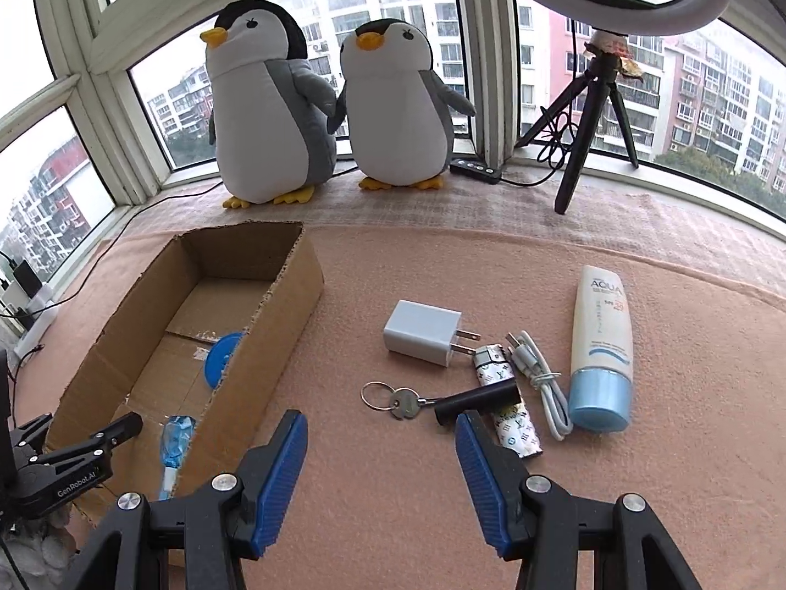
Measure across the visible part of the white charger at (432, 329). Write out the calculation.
Physical size ≈ 3.7 cm
Edge pixels: (424, 360), (439, 307)
Apparent size = √((439 − 424)² + (360 − 307)²) = 55 px
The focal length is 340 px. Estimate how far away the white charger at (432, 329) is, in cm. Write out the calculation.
Distance from the camera = focal length × physical size / apparent size = 340 × 3.7 / 55 = 22.9 cm
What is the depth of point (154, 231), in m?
0.47
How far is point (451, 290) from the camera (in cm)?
27.3
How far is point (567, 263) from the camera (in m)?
0.27
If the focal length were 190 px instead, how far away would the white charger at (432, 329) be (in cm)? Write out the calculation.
Distance from the camera = focal length × physical size / apparent size = 190 × 3.7 / 55 = 12.8 cm
